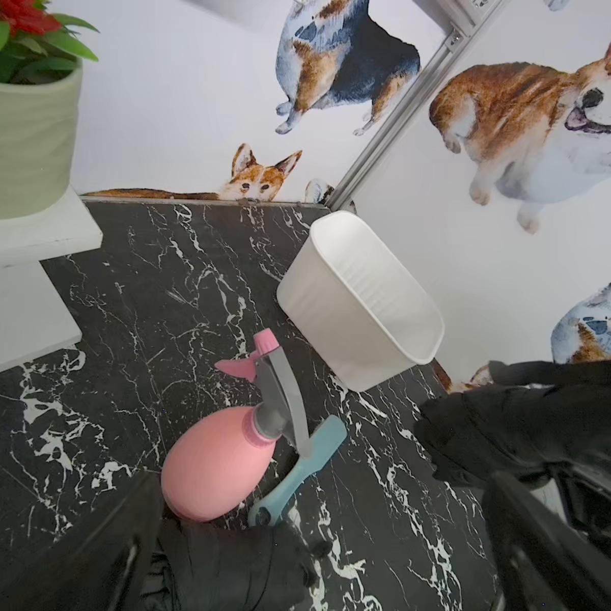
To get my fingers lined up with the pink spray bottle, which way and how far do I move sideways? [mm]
Left: 84 mm.

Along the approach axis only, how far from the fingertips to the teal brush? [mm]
254 mm.

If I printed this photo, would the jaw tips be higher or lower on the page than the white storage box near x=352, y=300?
Lower.

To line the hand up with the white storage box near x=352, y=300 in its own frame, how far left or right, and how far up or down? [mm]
Right: 38 mm / down: 114 mm.

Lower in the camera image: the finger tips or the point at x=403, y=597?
The point at x=403, y=597.

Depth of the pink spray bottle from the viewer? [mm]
272 mm.

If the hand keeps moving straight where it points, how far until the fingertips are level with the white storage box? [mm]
332 mm.

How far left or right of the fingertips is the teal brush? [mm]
Right: 7 mm.

